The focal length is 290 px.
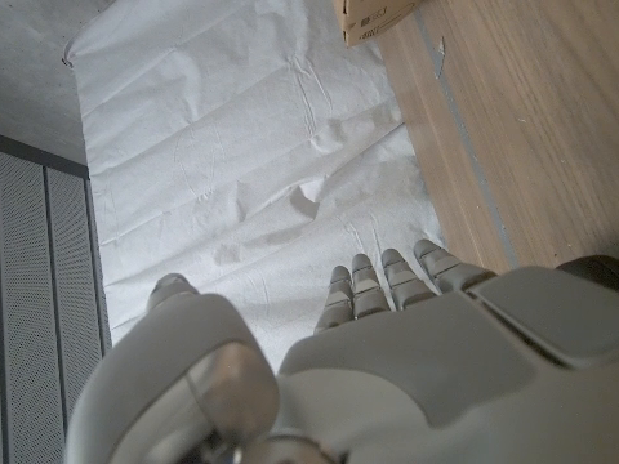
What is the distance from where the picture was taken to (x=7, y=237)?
110.8cm

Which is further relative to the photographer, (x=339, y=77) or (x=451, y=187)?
(x=339, y=77)

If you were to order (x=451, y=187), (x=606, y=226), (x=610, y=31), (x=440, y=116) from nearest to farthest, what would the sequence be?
1. (x=610, y=31)
2. (x=606, y=226)
3. (x=440, y=116)
4. (x=451, y=187)

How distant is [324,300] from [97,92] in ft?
3.02

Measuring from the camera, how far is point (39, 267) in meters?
1.18

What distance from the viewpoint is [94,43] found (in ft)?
3.00

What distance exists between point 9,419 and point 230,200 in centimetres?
115.8

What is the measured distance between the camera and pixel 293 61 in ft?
2.27

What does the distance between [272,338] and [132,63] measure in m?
0.85

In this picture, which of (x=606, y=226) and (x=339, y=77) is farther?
(x=339, y=77)

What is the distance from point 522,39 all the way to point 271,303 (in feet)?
1.83

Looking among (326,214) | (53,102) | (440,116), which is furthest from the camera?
(53,102)

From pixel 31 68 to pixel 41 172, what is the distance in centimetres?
49.8

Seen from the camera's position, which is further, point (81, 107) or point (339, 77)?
point (81, 107)

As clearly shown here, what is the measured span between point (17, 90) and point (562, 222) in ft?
5.24

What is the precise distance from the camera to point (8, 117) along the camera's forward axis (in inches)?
44.46

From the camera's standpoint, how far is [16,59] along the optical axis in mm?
949

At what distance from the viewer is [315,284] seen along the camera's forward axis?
623 millimetres

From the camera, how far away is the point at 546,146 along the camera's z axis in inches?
7.42

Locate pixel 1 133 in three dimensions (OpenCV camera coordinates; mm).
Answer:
(-1329, -390, 1180)

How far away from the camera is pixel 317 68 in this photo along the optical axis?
67.1 centimetres

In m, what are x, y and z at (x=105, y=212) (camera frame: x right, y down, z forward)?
(-0.590, -0.052, 0.794)

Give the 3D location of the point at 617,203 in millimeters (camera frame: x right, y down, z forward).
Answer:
(149, -12, 148)
